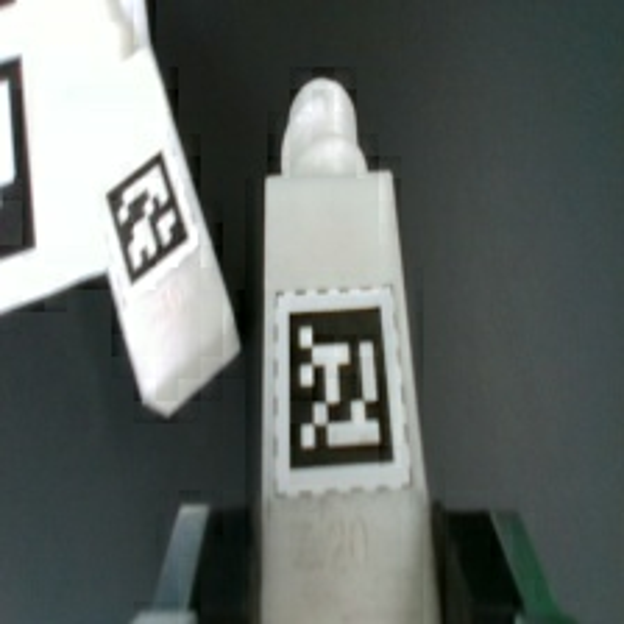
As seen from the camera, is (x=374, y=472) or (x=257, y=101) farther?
(x=257, y=101)

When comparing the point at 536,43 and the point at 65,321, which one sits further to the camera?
the point at 536,43

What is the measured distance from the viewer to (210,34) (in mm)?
185

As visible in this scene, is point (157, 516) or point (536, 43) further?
point (536, 43)

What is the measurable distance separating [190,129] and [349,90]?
0.067 meters

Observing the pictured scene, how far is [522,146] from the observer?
191mm

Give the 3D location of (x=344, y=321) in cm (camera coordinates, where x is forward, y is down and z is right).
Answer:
(8.8, 0.2, 0.6)

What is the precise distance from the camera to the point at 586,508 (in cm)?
17.2

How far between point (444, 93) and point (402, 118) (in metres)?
0.020

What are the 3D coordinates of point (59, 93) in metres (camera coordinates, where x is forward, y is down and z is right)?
(0.174, -0.047, -0.101)

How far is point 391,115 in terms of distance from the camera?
0.188 meters

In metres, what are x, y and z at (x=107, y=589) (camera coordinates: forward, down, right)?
(0.154, 0.055, -0.073)

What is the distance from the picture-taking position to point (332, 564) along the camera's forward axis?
7.7cm

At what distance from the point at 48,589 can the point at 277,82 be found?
136mm

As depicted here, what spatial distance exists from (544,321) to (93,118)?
175 mm

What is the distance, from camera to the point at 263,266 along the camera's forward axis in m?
0.174

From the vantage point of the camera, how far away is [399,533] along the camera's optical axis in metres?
0.078

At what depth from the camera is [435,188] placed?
185mm

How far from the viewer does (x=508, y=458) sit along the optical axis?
0.172 m

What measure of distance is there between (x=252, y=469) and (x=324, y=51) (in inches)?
4.04

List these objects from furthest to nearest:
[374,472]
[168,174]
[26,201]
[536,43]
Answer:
[536,43] → [26,201] → [168,174] → [374,472]

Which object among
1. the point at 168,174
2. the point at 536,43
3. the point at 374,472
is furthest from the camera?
the point at 536,43

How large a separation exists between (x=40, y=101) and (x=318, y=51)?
11.2 cm
